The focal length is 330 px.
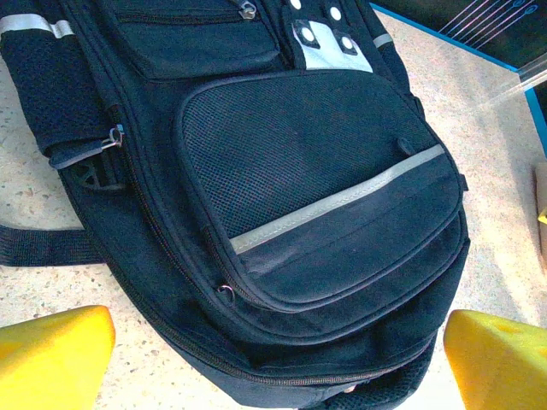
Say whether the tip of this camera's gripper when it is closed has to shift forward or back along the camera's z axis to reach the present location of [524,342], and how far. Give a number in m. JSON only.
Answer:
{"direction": "back", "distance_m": 0.023}

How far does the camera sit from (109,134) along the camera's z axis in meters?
0.198

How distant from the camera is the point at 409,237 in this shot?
0.245m

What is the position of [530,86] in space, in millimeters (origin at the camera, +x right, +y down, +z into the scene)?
(548, -251, 702)

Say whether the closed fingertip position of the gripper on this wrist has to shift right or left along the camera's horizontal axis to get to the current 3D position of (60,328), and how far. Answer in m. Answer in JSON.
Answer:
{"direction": "left", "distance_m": 0.050}

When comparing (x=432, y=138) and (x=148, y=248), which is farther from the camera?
(x=432, y=138)

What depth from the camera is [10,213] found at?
21.6cm

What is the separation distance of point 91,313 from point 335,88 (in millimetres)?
243

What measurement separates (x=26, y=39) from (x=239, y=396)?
0.843 feet

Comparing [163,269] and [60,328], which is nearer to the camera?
[60,328]

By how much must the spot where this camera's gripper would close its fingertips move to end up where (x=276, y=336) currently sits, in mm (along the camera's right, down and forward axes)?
(1, 46, 108)

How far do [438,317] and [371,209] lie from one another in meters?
0.102

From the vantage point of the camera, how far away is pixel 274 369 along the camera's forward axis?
0.196 m

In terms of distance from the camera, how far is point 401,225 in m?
0.245

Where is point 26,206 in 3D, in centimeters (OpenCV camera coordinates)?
(-16.6, 0.1, 22.1)

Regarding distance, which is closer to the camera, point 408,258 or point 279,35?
point 408,258

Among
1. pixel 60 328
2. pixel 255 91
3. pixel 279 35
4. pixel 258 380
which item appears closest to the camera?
pixel 60 328

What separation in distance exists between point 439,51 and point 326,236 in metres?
0.498

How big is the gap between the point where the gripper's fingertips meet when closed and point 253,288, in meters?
0.092

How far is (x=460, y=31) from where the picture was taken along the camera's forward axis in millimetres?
591

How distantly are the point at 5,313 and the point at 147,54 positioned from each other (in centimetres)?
18.2

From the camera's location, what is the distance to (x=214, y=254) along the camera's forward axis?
0.185 metres

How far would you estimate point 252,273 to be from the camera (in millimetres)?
186

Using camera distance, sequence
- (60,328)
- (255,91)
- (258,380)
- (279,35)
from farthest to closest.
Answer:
(279,35), (255,91), (258,380), (60,328)

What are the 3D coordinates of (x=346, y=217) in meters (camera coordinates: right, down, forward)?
(0.049, 0.009, 0.223)

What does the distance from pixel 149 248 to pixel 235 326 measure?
0.070 m

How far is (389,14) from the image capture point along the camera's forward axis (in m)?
0.519
